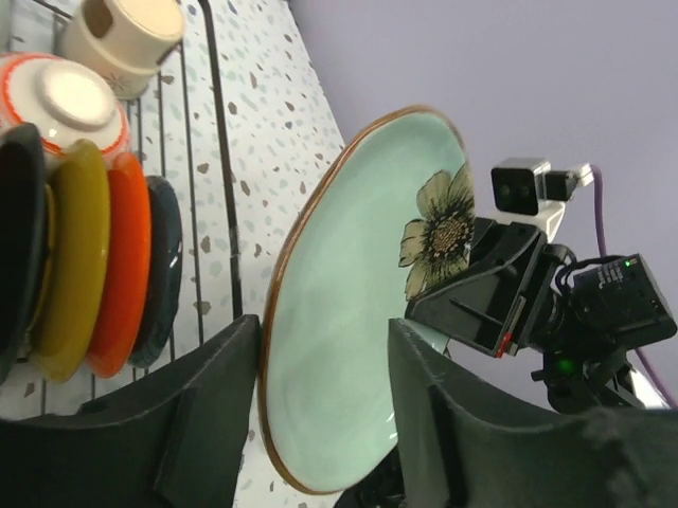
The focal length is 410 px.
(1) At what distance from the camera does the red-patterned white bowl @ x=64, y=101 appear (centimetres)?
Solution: 27.8 cm
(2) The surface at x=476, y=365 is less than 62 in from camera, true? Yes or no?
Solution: yes
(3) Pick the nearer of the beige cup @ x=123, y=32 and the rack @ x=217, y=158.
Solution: the beige cup
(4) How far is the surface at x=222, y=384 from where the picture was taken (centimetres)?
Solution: 9.9 cm
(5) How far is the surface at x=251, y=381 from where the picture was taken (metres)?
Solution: 0.130 m
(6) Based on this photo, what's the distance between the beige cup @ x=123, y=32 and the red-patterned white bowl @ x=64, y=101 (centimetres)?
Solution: 8.1 cm
